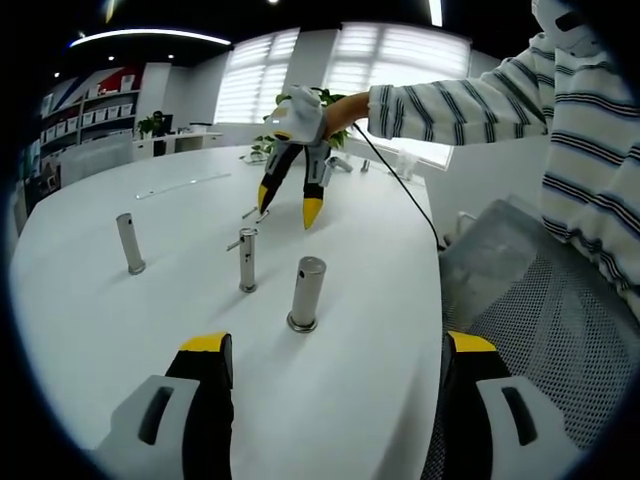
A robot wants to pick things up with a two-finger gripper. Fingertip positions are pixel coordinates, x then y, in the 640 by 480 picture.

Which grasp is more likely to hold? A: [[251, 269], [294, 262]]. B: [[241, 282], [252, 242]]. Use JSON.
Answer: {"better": "B", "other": "finger_hits_object"}

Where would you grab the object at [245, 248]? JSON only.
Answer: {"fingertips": [[211, 261], [281, 259]]}

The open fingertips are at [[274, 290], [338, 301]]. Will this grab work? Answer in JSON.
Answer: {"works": true}

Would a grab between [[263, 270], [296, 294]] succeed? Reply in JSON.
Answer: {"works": false, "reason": "finger_hits_object"}

